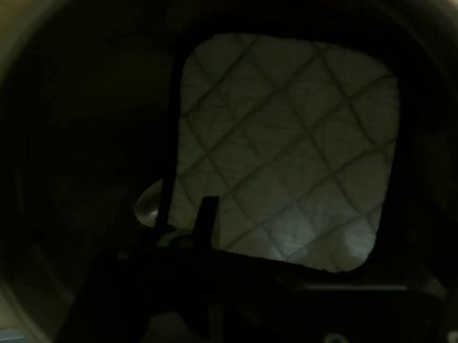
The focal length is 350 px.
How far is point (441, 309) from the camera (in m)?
0.078
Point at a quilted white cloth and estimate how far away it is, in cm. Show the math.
Pixel: (288, 147)
Opposite edges: (262, 257), (301, 40)
Apparent size = √((301 − 262)² + (257 − 40)²) = 220 px
Real size ≈ 14.5 cm
Distance = focal length × real size ÷ apparent size = 350 × 14.5 ÷ 220 = 23.1 cm
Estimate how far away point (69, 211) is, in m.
0.211
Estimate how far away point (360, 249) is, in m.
0.230
